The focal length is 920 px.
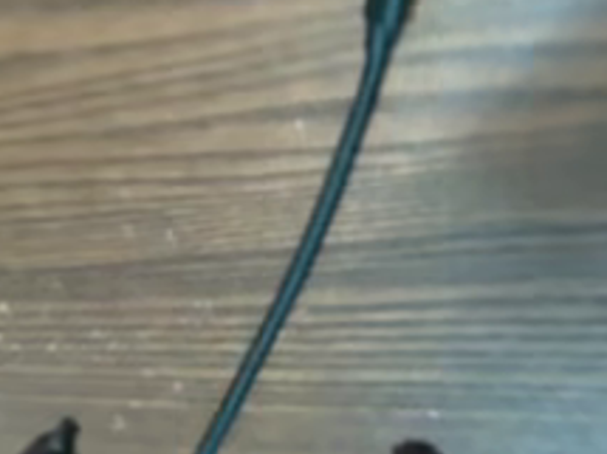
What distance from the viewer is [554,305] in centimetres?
20.8

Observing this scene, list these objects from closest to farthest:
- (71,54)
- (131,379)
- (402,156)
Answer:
(402,156)
(71,54)
(131,379)

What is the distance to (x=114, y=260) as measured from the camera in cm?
24.9

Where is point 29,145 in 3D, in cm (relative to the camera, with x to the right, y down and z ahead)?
(-7.6, -2.3, 25.0)

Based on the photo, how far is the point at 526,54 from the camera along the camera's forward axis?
19.5 cm

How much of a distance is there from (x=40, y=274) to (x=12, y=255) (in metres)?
0.011

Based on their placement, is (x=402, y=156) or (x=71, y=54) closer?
(x=402, y=156)

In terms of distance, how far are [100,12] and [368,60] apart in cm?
7.4

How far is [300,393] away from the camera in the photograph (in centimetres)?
23.8

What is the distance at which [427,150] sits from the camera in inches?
8.21

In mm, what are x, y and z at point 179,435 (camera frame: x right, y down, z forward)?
(-35, 57, 256)

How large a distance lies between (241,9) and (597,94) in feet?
0.272

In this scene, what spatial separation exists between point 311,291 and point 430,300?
0.030 meters

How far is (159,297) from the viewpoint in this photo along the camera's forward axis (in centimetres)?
24.6

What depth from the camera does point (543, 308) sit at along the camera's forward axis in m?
0.209

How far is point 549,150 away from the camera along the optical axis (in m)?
0.199

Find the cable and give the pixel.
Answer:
(306,255)
